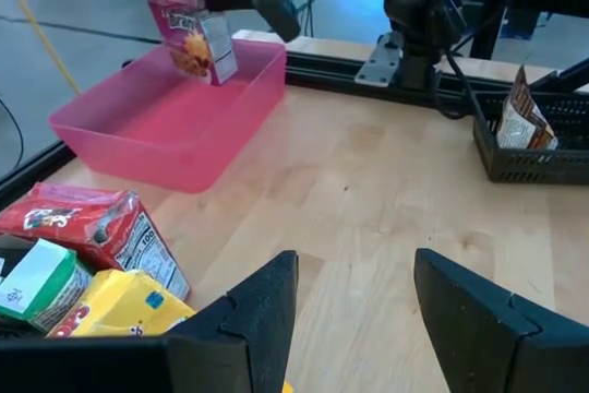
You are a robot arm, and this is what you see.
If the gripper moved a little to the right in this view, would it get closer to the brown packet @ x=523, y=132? yes
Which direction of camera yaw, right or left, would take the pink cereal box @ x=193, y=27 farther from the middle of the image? right
